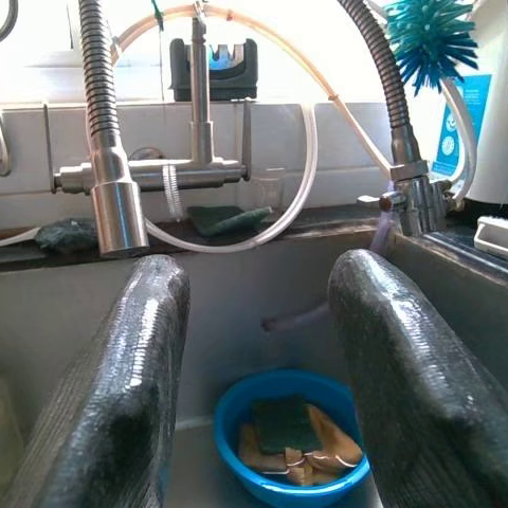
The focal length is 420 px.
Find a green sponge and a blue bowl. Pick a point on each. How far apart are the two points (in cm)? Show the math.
Green sponge: at (282, 420), depth ≈ 44.8 cm
Blue bowl: at (322, 391), depth ≈ 46.5 cm
Gap across the image ≈ 5.4 cm
Depth gap = 46.5 − 44.8 = 1.7 cm
Total distance = √(gap across the image² + depth gap²) = √(5.4² + 1.7²) = 5.7 cm
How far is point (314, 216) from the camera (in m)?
0.478
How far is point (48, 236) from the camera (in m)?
0.386
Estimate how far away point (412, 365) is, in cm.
6.2
